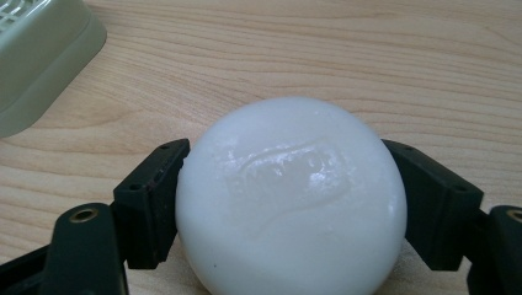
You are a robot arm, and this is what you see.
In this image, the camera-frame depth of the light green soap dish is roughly 12.6 centimeters.
